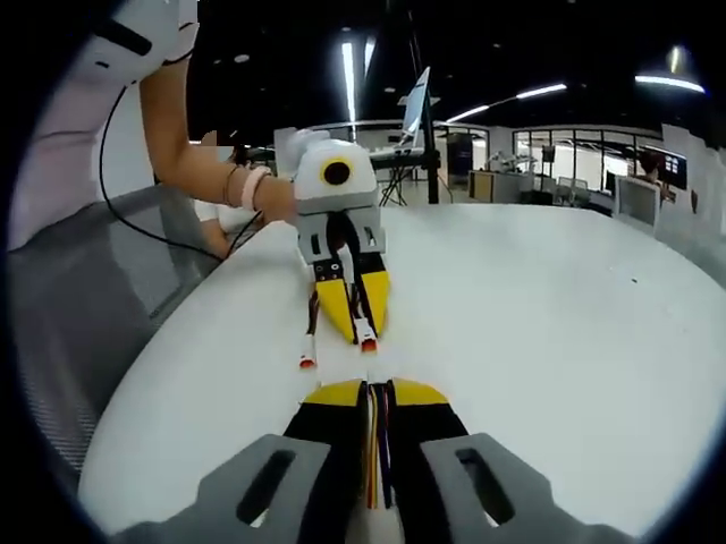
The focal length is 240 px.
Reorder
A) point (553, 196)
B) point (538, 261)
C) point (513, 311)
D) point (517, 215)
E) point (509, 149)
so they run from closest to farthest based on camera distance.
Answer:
point (513, 311)
point (538, 261)
point (517, 215)
point (553, 196)
point (509, 149)

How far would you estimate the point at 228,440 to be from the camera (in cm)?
9.0

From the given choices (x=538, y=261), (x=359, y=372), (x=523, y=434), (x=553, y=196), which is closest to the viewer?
(x=523, y=434)

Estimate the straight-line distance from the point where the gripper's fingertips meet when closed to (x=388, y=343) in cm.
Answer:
3.4

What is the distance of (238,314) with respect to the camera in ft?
0.669

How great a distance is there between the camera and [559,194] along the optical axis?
3.565 meters

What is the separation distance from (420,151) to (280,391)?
0.594 metres

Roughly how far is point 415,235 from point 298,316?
0.248m

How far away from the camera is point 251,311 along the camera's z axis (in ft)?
0.682

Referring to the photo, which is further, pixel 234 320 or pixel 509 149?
pixel 509 149

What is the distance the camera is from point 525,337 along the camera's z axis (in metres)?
0.146

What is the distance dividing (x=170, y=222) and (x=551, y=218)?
2.669 ft

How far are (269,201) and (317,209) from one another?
0.296ft

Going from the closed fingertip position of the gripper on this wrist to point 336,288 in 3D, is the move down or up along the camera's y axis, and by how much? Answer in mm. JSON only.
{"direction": "up", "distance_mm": 47}

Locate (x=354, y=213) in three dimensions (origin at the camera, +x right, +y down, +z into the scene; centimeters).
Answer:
(-1.5, -6.0, 22.3)

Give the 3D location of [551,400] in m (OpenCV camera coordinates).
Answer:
(0.104, 0.071, 0.094)

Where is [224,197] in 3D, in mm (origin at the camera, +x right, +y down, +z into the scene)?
(-204, -111, 278)

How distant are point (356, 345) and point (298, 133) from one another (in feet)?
0.667

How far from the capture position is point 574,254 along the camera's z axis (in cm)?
27.3

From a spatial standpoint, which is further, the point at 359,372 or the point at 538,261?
the point at 538,261

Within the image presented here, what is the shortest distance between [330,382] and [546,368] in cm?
13.8

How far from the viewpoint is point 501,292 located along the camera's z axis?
0.669 feet

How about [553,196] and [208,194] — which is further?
[553,196]

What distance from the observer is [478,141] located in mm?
5046

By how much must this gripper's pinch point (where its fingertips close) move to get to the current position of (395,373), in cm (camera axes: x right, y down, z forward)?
(0.4, 0.3, 0.8)

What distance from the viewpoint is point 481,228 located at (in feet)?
1.324

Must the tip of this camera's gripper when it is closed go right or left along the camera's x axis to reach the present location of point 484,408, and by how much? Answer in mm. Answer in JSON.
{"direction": "right", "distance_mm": 50}
